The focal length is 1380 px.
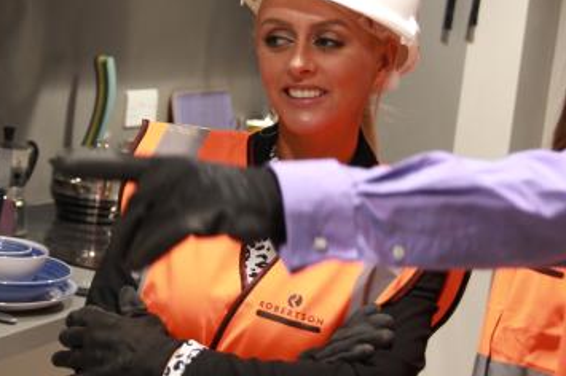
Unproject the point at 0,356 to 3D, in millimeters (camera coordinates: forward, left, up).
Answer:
(2105, 430, -256)

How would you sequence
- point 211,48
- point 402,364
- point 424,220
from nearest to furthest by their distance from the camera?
point 424,220, point 402,364, point 211,48

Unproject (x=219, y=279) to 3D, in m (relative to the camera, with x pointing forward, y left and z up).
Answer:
(1.74, 0.08, -0.12)

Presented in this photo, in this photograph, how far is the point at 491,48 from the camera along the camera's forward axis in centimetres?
393

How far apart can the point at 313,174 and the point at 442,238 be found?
0.11 meters

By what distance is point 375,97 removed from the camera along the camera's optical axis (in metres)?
1.96

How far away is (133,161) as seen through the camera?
949 mm

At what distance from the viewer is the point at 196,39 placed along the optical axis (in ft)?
11.9

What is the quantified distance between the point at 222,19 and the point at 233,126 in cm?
29

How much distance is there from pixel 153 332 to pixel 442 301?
367 mm

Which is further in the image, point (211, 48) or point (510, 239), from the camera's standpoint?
point (211, 48)

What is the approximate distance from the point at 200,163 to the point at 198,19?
2679 mm

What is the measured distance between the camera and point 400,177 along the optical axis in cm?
102

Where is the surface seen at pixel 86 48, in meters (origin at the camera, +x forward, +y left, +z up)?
(3.16, 0.45, 0.32)

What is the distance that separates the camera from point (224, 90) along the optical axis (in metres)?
3.78

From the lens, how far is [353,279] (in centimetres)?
174

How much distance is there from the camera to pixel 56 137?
310 centimetres

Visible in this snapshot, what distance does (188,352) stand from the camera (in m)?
1.68

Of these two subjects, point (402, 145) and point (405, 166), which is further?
point (402, 145)

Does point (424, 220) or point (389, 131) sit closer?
point (424, 220)

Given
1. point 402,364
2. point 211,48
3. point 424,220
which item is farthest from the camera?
point 211,48

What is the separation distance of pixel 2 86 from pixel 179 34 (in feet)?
2.37

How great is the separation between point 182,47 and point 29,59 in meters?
0.65
